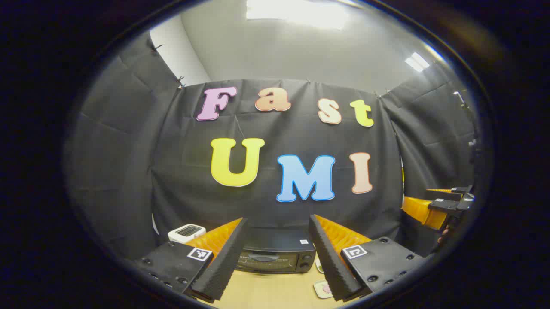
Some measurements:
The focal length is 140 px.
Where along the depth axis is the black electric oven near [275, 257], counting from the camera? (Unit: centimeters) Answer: Somewhere near 41.0 centimeters.
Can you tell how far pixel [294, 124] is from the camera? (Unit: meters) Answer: Somewhere near 0.864 meters.
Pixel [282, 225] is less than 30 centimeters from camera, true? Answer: nope
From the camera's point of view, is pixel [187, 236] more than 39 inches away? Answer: nope
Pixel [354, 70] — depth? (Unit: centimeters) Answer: About 162.7 centimeters.
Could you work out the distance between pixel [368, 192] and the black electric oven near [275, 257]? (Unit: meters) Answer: I get 0.749 meters.
